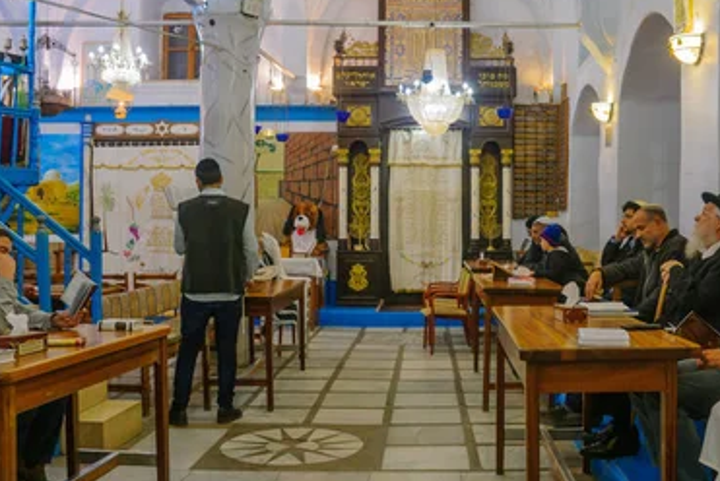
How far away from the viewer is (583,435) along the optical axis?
4.10 metres

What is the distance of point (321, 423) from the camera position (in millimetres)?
5313

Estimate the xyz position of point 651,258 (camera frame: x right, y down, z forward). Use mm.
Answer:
(1769, 111, 4684)

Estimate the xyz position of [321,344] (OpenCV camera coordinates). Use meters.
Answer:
(-0.45, 1.24, 9.37)

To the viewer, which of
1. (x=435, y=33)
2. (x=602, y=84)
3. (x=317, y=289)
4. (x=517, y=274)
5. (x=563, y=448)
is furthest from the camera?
(x=435, y=33)

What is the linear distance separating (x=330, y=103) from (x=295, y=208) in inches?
85.5

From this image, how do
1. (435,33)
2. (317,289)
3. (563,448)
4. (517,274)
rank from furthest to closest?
(435,33)
(317,289)
(517,274)
(563,448)

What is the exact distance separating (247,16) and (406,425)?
174 inches

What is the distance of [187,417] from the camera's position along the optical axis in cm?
536

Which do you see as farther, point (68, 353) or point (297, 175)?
point (297, 175)

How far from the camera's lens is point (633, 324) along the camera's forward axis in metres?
3.21

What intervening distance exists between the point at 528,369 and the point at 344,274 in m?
10.3

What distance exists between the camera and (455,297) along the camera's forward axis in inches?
359

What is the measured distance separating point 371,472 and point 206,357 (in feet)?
6.62

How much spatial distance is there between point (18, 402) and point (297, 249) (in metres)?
10.3

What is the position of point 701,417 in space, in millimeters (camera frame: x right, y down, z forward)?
(1350, 701, 3004)

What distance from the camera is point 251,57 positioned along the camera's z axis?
7768mm

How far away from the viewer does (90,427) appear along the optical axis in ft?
15.0

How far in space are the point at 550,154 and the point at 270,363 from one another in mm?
8499

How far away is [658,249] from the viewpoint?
4611 mm

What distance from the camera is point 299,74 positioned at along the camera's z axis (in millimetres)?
14539

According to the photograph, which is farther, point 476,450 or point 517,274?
point 517,274

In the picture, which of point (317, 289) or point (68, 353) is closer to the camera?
point (68, 353)
